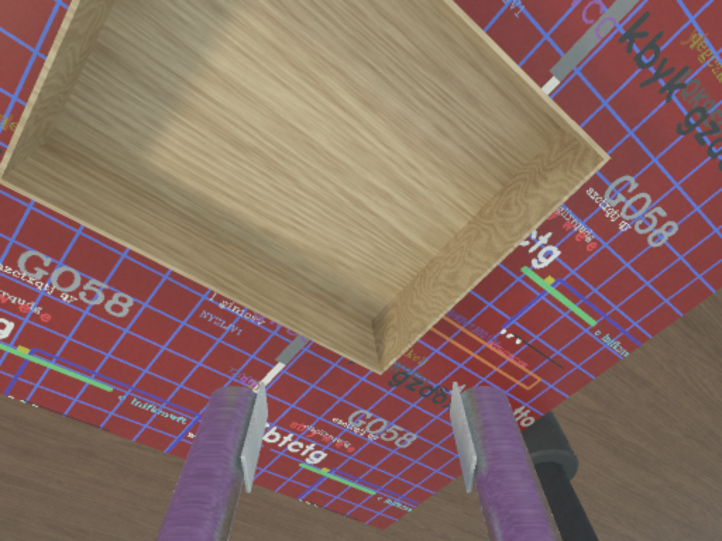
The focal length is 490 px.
<question>How far does the bin @ x=301, y=154 lie from the point of view of this shot?</question>
<answer>The estimated depth of the bin @ x=301, y=154 from the camera is 34.3 centimetres.</answer>
<question>Identify the one closer to the camera: pixel x=546, y=190 or pixel x=396, y=228.</question>
<answer>Measured from the camera, the closer of pixel x=546, y=190 and pixel x=396, y=228 is pixel x=546, y=190.</answer>
<question>How far is pixel x=676, y=359 from me, looking through this camera?</question>
<answer>Pixel x=676, y=359 has a depth from the camera of 162.8 centimetres.</answer>
<question>Who is nearer to the camera, pixel x=454, y=30 or pixel x=370, y=341?</question>
<answer>Between pixel x=454, y=30 and pixel x=370, y=341, the one more in the foreground is pixel x=454, y=30.</answer>
<question>Estimate the true distance between the bin @ x=301, y=154 and pixel x=302, y=321.</question>
<answer>The straight-line distance between the bin @ x=301, y=154 and pixel x=302, y=321 is 12.1 centimetres.</answer>
<question>What distance is there between pixel x=454, y=30 and pixel x=370, y=341?</question>
<answer>The vector from pixel x=454, y=30 to pixel x=370, y=341 has a length of 23.8 centimetres.</answer>
